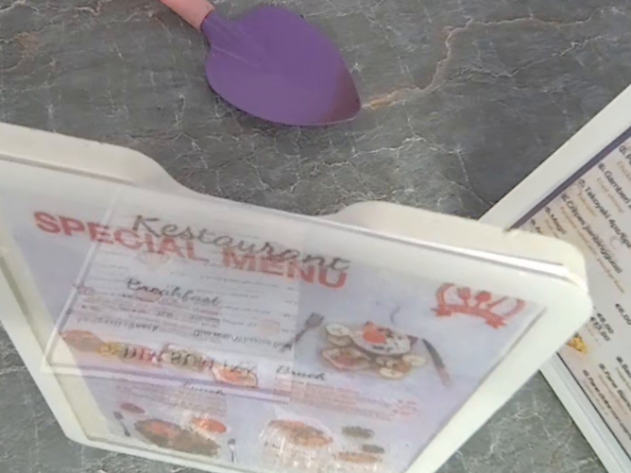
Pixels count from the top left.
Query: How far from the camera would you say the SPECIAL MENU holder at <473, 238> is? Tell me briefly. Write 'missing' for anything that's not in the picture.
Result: About 6.1in from the camera.
